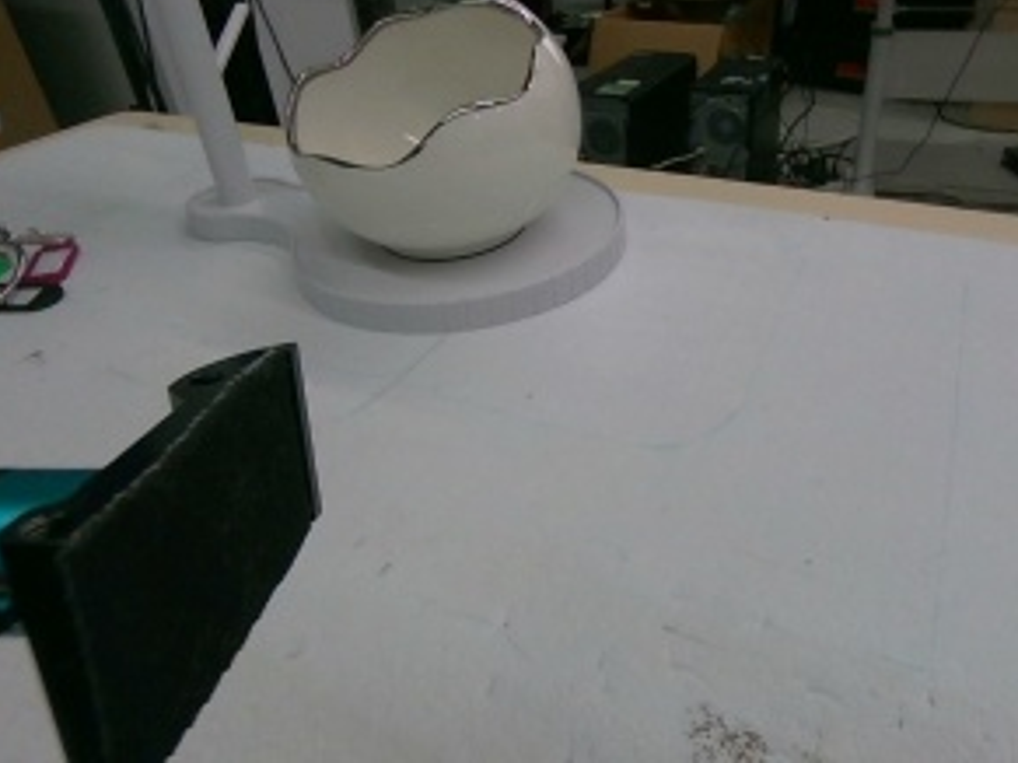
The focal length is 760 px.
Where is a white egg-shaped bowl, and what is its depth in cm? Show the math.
Position in the image: (439, 176)
Opposite edges: (294, 166), (577, 103)
Apparent size = sqrt((577 - 294)**2 + (166 - 103)**2) = 290 px
Actual size ~ 12.4 cm
Depth = focal length * actual size / apparent size = 760 * 12.4 / 290 = 32.5 cm
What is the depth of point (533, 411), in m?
0.284
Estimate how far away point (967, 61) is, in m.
1.788
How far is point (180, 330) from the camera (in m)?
0.347
